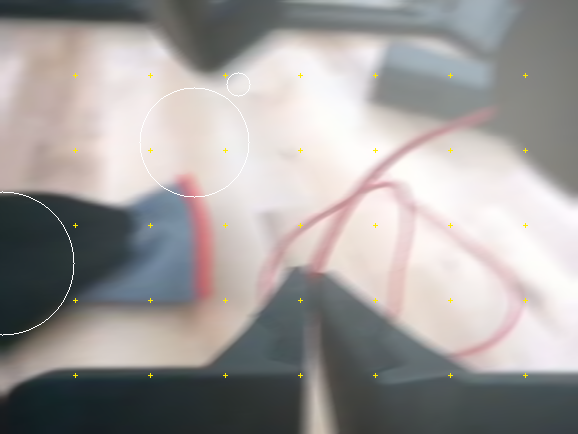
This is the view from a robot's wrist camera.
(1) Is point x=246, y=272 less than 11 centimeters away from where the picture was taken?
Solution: no
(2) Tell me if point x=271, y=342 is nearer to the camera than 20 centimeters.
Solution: yes
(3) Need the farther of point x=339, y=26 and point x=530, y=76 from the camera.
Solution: point x=339, y=26
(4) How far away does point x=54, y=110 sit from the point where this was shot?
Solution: 28.5 centimeters
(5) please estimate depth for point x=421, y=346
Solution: 6.6 centimeters
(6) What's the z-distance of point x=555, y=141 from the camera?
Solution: 9.8 centimeters
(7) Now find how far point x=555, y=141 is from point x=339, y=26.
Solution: 47.6 centimeters
